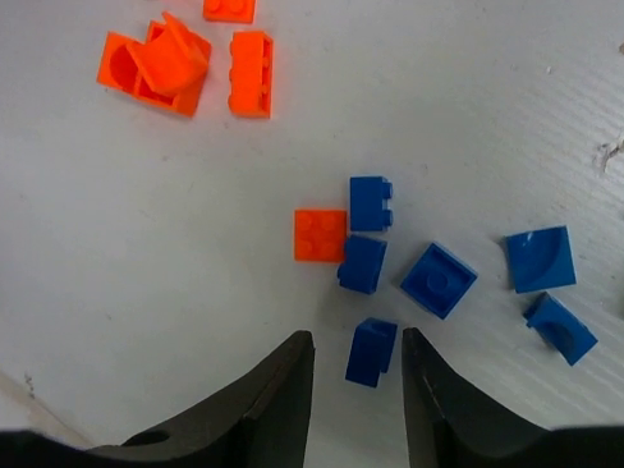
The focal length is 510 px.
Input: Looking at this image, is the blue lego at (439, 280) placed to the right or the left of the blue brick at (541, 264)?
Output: left
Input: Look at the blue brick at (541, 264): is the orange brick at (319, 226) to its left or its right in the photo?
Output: left
